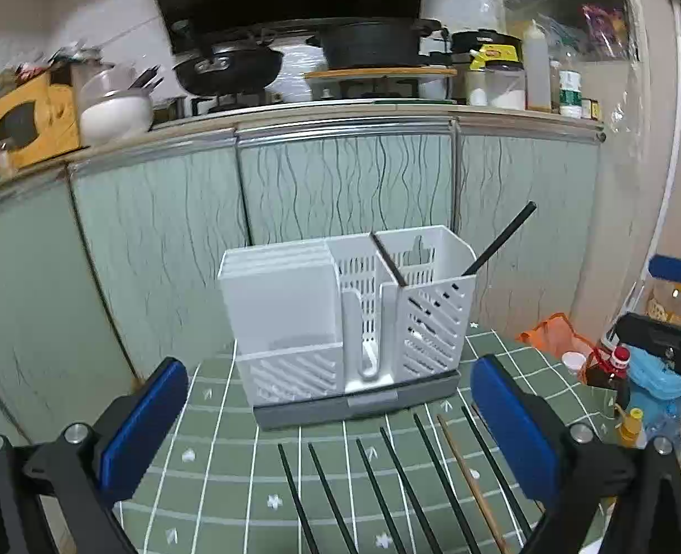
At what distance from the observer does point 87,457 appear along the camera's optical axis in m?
0.056

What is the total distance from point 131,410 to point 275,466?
283 millimetres

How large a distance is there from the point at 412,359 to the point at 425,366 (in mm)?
23

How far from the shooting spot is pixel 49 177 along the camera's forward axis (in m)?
0.547

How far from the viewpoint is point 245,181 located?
0.668 metres

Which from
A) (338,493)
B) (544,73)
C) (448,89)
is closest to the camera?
(338,493)

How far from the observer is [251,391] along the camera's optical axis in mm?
327

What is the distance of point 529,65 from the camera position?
2.121ft

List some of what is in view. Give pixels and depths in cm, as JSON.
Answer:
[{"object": "white utensil caddy", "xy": [344, 320], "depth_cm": 31.4}, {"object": "green cabinet doors", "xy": [131, 243], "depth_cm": 70.6}, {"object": "green grid-patterned tabletop", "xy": [215, 482], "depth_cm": 28.5}]

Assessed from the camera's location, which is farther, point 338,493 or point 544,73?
point 544,73

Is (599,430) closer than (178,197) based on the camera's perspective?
Yes

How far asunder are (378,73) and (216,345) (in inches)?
32.07

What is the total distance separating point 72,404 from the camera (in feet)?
1.914

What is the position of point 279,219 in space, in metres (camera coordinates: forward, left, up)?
(0.709, 0.128, 0.122)

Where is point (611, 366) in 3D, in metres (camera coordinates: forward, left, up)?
(0.558, -0.593, -0.200)

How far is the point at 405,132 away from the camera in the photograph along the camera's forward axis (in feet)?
2.100

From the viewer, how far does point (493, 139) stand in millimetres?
638

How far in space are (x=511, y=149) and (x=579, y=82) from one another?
32.0 cm
